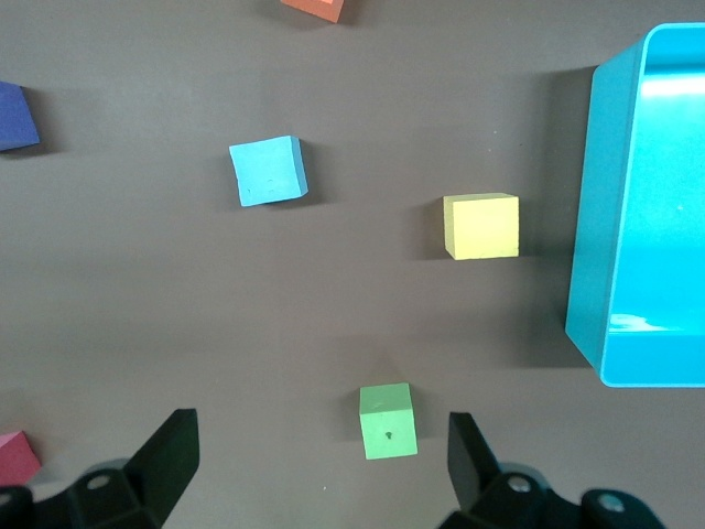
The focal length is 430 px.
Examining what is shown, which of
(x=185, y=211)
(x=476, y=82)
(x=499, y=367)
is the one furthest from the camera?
(x=499, y=367)

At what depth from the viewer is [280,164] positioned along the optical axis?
419mm

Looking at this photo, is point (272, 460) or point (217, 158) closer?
point (217, 158)

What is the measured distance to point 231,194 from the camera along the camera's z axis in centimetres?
48.6

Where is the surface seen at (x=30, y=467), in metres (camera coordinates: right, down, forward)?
(-0.435, 0.270, 0.566)

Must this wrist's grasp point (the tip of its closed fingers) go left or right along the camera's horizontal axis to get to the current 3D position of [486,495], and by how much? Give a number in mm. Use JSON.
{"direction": "right", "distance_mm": 42}

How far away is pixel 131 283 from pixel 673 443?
2.355 ft

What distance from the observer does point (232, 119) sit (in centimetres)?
46.7

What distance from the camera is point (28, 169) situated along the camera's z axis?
486 mm

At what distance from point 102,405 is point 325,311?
1.068ft

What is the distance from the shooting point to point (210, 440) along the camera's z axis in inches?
22.26

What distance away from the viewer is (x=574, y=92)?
0.451 m

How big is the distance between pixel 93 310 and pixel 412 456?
1.475 ft

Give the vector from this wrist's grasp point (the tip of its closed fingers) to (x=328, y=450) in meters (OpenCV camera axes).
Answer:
(-0.024, 0.185, 0.401)

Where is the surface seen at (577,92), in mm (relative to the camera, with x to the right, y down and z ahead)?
(238, -186, 451)

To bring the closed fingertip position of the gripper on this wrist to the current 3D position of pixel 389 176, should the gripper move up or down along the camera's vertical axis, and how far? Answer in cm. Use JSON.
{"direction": "up", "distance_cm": 16.0}

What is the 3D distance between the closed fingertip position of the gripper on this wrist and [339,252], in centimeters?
34.4

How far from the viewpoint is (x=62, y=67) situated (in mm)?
458

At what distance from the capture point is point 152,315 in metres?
0.524

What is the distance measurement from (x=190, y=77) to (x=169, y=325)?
11.45 inches

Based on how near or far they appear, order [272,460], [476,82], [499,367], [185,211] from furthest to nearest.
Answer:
[272,460] → [499,367] → [185,211] → [476,82]

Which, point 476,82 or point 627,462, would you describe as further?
point 627,462

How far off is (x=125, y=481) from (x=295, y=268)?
40.0 centimetres

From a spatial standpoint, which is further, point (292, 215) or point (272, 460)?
point (272, 460)

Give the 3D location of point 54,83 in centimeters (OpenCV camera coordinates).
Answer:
(-32.9, -20.0, 46.2)

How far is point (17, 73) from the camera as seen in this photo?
1.513 ft

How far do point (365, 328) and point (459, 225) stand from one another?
0.176m
